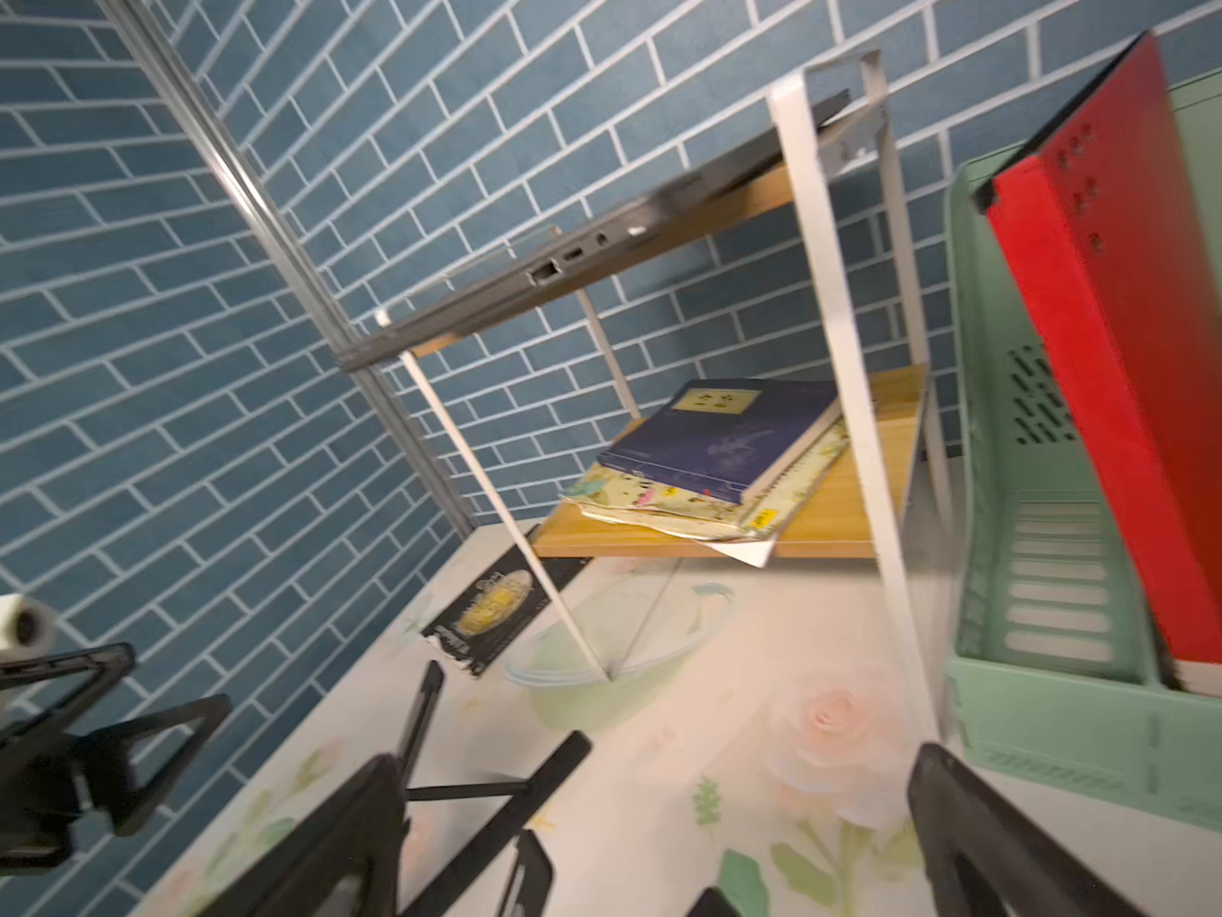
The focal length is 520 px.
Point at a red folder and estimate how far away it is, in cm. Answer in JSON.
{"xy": [1086, 202], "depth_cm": 18.9}
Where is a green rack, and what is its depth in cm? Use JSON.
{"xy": [1071, 717], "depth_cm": 26.3}
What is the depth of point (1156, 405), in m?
0.207
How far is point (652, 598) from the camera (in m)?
0.598
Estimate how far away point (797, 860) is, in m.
0.324
